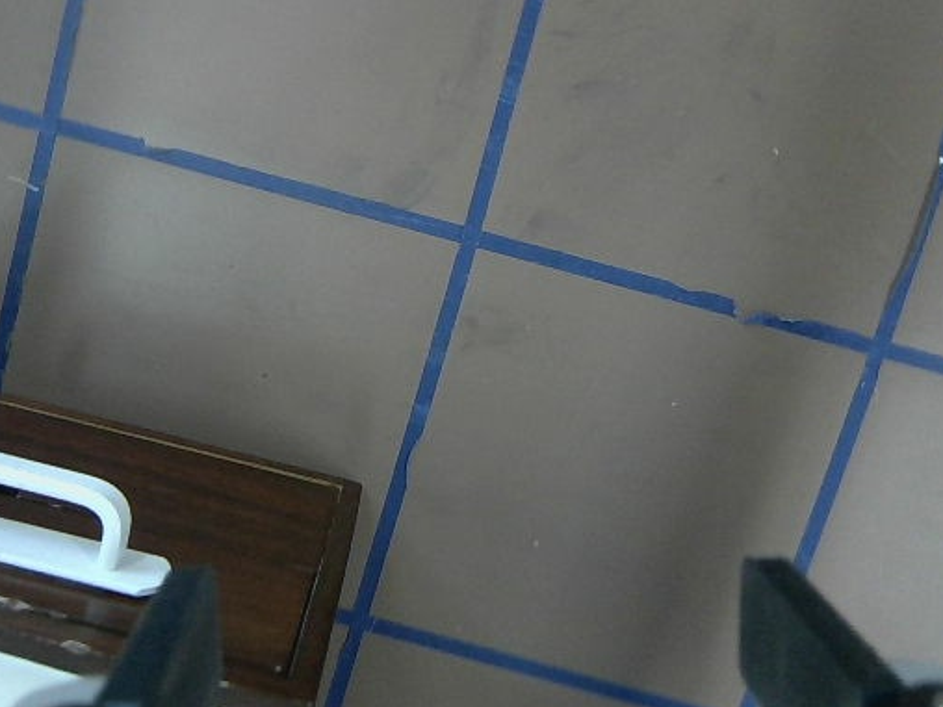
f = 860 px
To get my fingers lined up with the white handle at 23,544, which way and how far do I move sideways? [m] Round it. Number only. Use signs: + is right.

-0.17

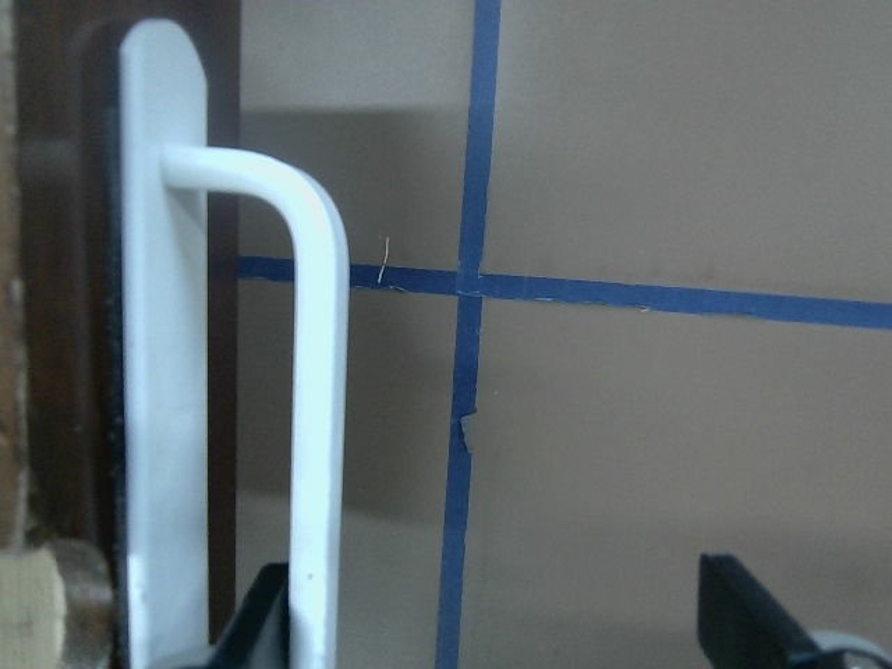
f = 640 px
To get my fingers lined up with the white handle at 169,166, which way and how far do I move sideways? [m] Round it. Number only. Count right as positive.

-0.07

